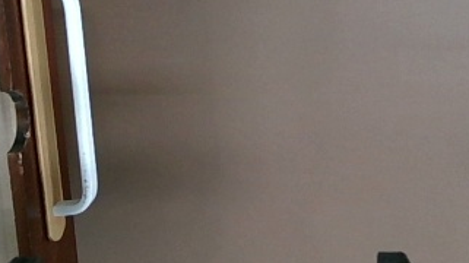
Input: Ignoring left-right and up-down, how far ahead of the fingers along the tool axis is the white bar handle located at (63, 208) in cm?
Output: 23 centimetres
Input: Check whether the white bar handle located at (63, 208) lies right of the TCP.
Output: nope
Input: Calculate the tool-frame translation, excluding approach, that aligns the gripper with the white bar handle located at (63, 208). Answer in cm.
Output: 12 centimetres left; 10 centimetres down
